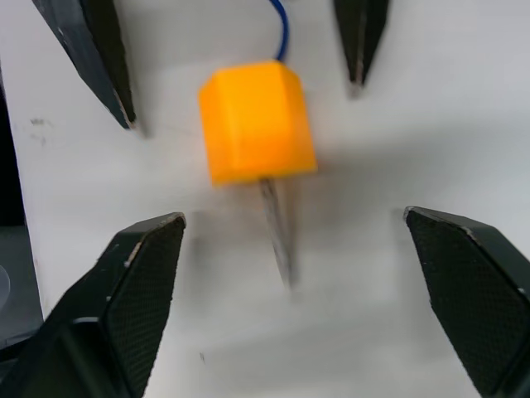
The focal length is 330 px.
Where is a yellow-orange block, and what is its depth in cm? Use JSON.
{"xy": [252, 105], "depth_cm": 8.8}
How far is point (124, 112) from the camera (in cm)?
9.3
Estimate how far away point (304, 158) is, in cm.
9.0
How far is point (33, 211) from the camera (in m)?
0.109
